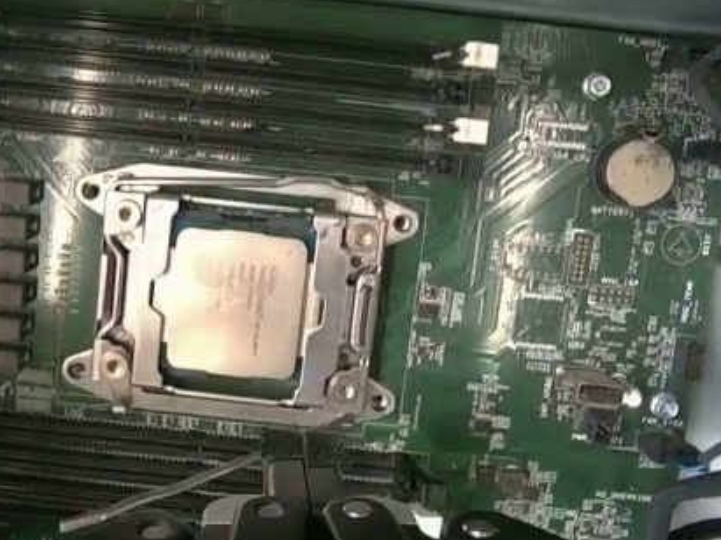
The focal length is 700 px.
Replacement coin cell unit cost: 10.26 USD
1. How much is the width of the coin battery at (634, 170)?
2.3 centimeters
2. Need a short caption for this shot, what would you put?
A gripper hovers over a green circuit board with a processor clamped in its socket.
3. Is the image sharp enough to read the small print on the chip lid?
No, the image is soft and the engraved text on the lid is too blurry to read reliably.
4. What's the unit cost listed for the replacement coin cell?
10.26 USD
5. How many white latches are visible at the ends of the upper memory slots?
Two
